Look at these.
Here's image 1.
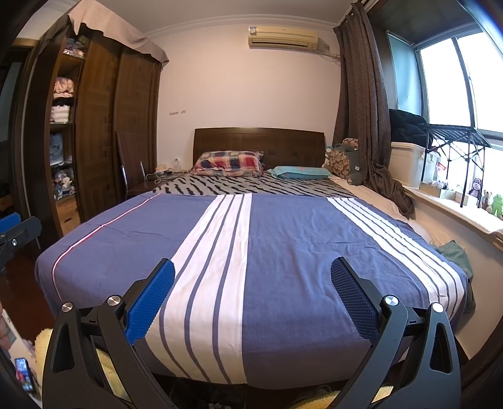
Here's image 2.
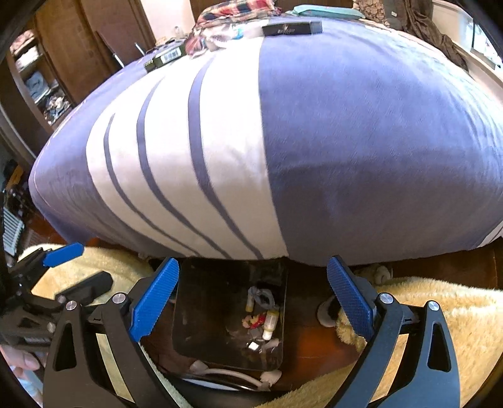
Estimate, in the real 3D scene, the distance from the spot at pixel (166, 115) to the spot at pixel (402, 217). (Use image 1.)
That's roughly 2.57 m.

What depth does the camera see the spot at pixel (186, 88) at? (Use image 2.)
Around 0.13 m.

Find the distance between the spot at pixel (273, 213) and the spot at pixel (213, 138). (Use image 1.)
It's about 1.56 m.

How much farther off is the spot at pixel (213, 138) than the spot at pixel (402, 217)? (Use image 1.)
1.14 m.

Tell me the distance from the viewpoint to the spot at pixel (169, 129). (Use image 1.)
Estimated at 2.11 m.

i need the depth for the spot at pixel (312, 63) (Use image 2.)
About 0.11 m from the camera.

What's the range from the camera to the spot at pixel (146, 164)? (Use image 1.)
About 2.04 m.

